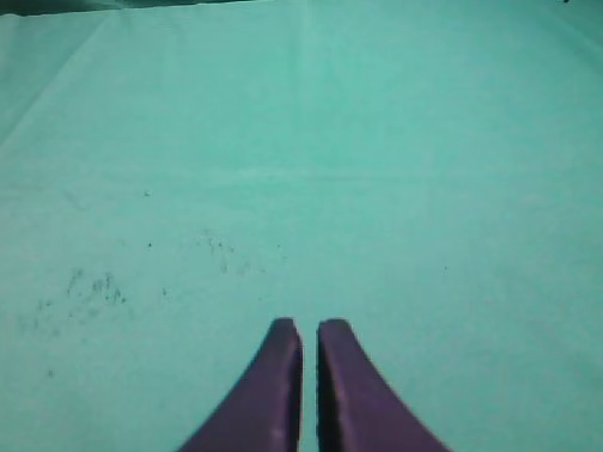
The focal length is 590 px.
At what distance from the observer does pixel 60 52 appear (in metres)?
0.605

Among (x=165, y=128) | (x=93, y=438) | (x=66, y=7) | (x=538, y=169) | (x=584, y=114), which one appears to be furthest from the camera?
(x=66, y=7)

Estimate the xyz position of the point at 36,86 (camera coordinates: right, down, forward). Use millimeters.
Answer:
(-248, -131, 548)

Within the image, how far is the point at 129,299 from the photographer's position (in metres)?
0.330

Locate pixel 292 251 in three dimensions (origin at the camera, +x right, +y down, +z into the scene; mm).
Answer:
(-5, 15, 345)

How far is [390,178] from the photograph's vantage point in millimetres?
388

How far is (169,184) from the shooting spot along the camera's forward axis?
408 millimetres

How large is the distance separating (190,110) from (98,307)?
0.213 meters

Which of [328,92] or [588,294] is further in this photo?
[328,92]

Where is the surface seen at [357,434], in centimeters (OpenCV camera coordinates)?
(0.7, 2.7, 7.7)

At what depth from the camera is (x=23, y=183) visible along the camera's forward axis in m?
0.427

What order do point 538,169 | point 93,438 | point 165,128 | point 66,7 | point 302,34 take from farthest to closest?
point 66,7, point 302,34, point 165,128, point 538,169, point 93,438

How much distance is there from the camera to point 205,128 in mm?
460

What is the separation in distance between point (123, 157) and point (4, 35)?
0.338 meters

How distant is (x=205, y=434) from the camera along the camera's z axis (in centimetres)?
7.8

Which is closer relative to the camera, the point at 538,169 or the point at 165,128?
the point at 538,169

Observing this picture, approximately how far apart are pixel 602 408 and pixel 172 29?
1.765 ft

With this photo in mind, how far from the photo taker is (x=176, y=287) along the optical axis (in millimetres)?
333

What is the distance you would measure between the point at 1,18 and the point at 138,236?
0.490 meters

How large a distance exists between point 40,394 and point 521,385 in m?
0.223

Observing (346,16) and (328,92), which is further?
(346,16)

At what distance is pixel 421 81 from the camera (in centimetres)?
48.2

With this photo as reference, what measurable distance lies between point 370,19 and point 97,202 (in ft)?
1.122
